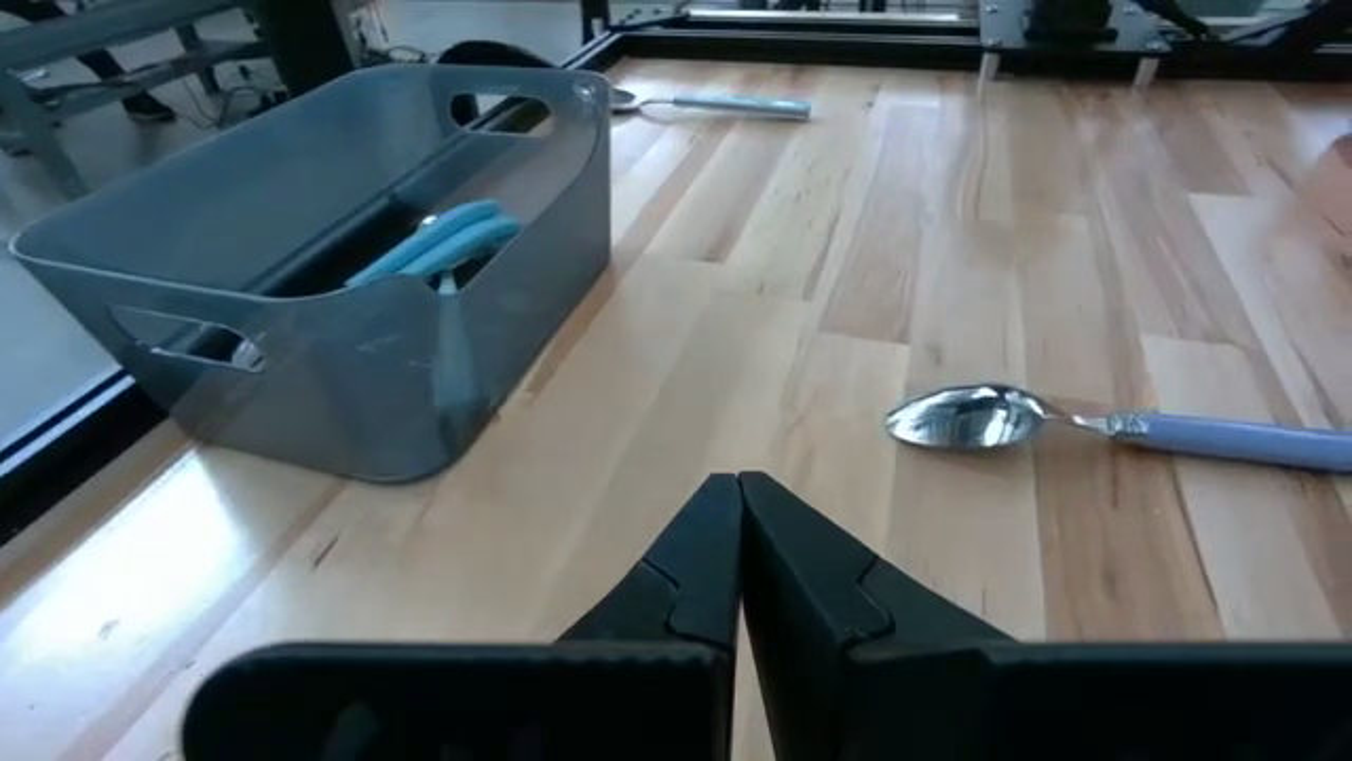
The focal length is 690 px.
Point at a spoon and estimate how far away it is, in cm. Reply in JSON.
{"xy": [987, 415], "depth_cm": 23.6}
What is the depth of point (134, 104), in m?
3.330
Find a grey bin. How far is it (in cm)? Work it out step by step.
Pixel: (214, 250)
Opposite edges: (142, 388), (606, 173)
Apparent size = sqrt((606 - 142)^2 + (388 - 173)^2) = 511 px
Physical size ≈ 19.3 cm
Depth = focal length * physical size / apparent size = 690 * 19.3 / 511 = 26.1 cm
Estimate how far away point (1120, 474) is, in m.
0.221
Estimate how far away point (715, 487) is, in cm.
9.9
